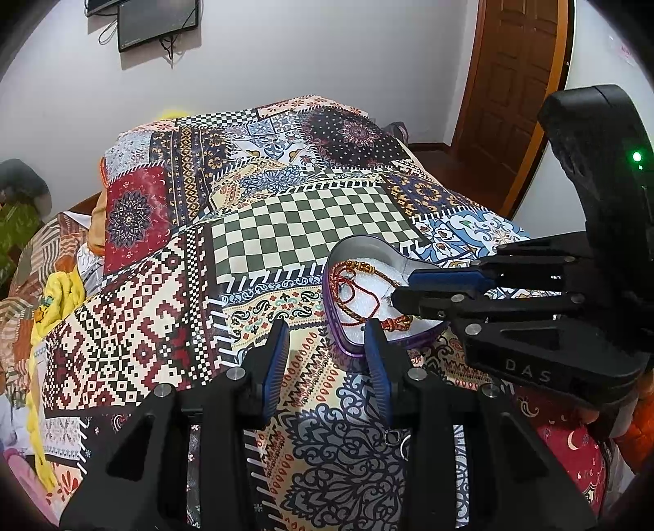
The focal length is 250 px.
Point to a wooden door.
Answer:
[519,94]

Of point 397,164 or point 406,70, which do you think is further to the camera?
point 406,70

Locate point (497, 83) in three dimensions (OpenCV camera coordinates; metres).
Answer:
(1.239, -1.314, 1.152)

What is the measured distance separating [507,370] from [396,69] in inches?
71.49

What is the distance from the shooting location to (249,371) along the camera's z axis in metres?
0.081

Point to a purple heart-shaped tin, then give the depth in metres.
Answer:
(342,342), 0.138 metres

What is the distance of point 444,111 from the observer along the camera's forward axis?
5.431 feet

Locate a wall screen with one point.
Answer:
(157, 20)

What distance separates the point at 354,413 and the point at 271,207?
20.0 cm

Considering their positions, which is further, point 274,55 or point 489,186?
point 489,186

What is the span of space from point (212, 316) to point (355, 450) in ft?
0.449

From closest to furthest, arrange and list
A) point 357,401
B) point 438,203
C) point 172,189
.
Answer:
point 357,401 → point 438,203 → point 172,189

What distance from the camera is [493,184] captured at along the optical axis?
5.156 feet

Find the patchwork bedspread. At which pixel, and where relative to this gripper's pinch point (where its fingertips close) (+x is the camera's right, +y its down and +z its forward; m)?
(302, 220), offset (-0.025, -0.077, 0.115)

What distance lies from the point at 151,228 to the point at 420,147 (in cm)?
205.4

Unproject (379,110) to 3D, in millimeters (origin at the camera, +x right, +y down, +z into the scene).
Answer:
(350, -1047, 1468)

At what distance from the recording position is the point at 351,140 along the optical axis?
1.907 feet

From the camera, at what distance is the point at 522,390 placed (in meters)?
0.125

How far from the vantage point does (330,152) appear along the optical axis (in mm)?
553

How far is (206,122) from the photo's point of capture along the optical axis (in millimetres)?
560

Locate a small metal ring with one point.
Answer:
(403, 442)

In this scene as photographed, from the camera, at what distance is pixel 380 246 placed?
19.9 centimetres
